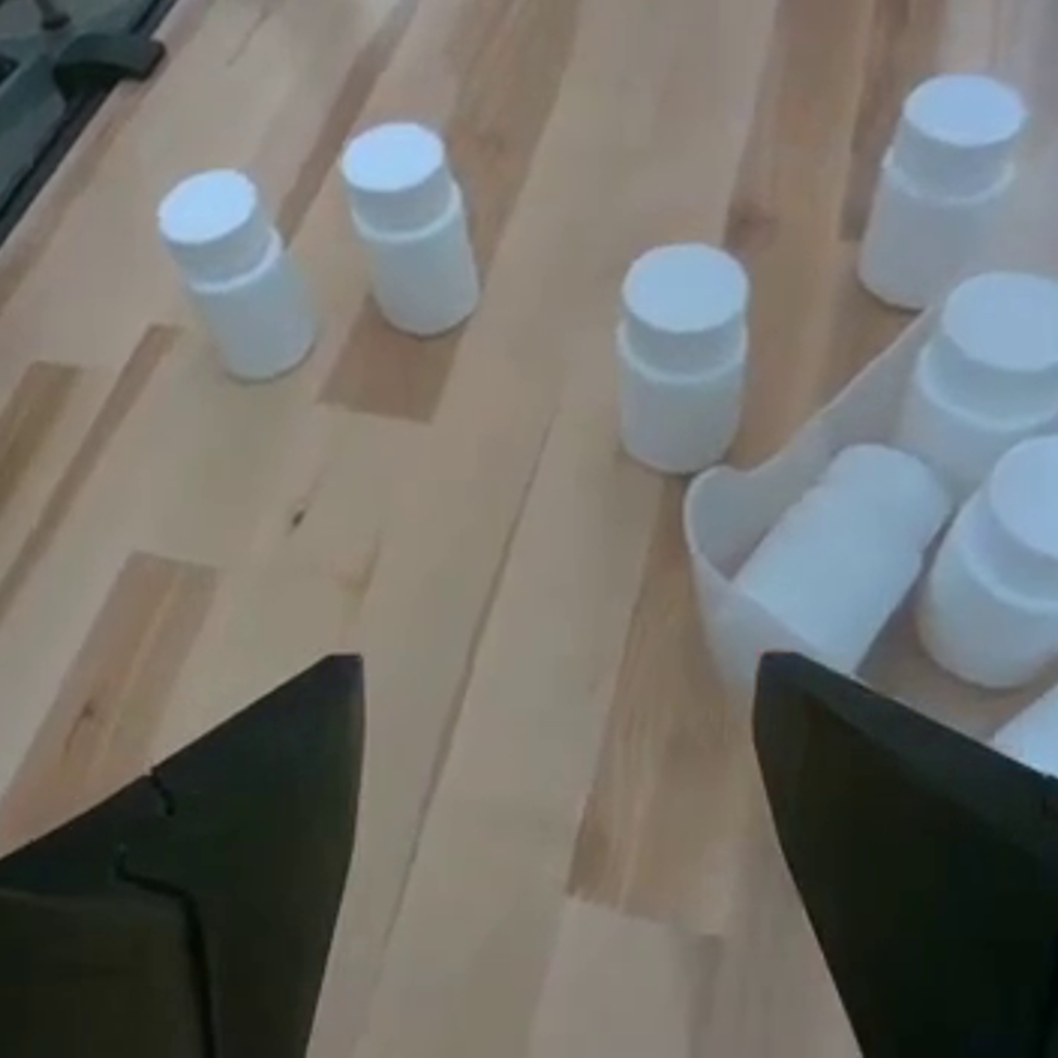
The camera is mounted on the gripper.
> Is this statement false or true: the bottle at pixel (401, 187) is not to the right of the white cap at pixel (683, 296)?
true
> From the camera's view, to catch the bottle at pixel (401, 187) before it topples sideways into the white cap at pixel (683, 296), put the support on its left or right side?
right
